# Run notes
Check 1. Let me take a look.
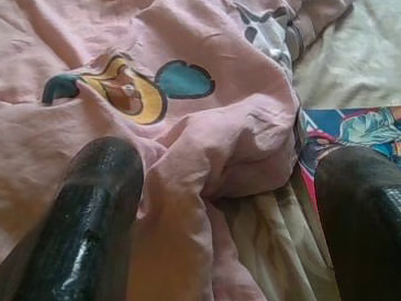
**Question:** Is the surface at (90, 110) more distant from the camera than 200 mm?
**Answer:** Yes

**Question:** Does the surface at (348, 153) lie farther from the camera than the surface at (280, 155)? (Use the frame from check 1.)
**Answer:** No

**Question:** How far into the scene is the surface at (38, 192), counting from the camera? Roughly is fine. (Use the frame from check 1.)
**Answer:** 246 mm

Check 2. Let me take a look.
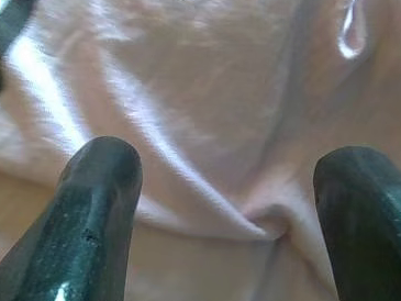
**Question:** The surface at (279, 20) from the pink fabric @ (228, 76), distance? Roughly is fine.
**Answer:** 25 mm

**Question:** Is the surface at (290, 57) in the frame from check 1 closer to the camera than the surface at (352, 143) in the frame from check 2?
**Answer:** No

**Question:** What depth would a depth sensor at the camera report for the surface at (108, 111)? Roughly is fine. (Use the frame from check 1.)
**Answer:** 266 mm

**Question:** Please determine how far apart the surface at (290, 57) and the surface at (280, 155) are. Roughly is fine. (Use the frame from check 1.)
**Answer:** 173 mm

